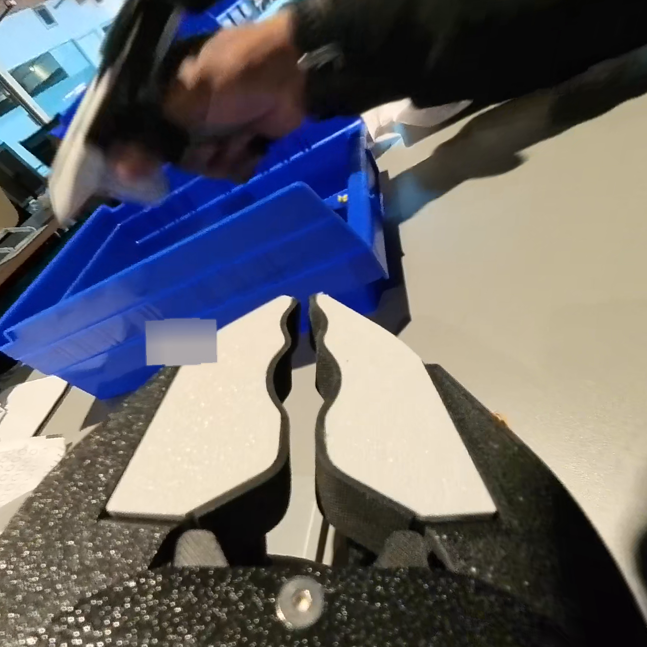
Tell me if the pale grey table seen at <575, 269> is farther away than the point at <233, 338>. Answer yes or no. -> yes
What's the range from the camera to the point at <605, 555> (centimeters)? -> 5.9 centimeters or so.
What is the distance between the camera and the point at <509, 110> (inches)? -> Estimated at 13.8 inches.
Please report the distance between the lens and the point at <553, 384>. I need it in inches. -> Depth: 6.8 inches.
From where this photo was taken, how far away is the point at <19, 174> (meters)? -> Roughly 2.427 meters from the viewpoint.
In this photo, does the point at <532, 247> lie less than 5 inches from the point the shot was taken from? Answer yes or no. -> no
